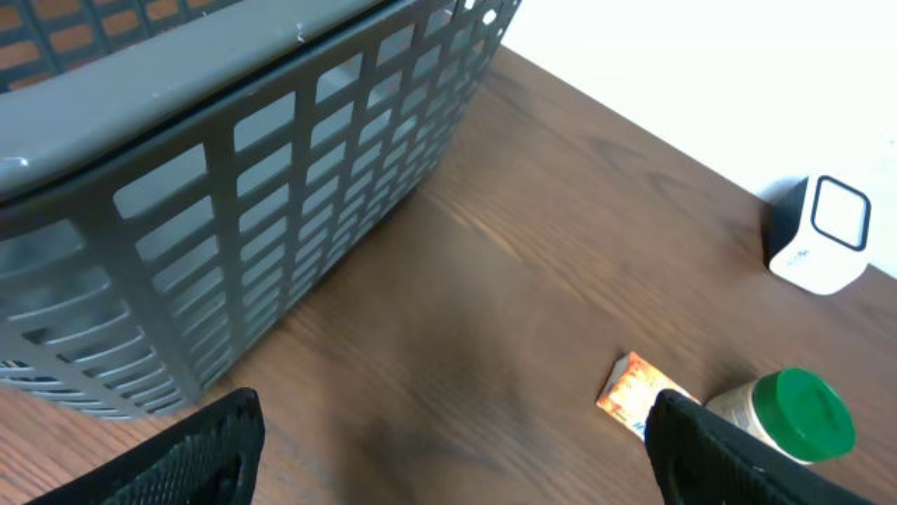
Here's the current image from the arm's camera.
Does the green-lidded jar appear on the left or right relative to the tool tip? -> right
From fingertips to the orange packet, what's the distance (centimetres)? -> 31.8 cm
How far must I push the gripper forward so the fingertips line up with the green-lidded jar (centimetres)? -> 17.6 cm
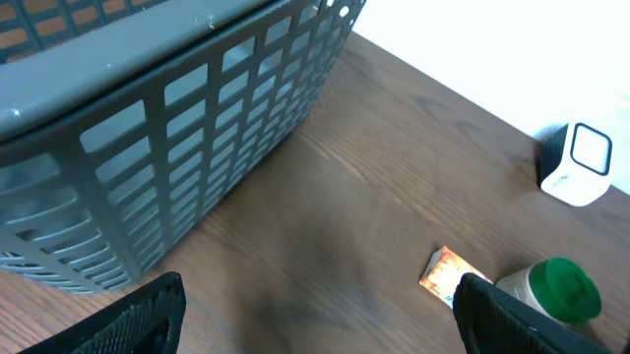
Does the green-lidded jar appear on the left or right relative to the tool tip? -> right
How far must I push the gripper forward so the fingertips line up with the green-lidded jar (centimetres)? -> 17.6 cm
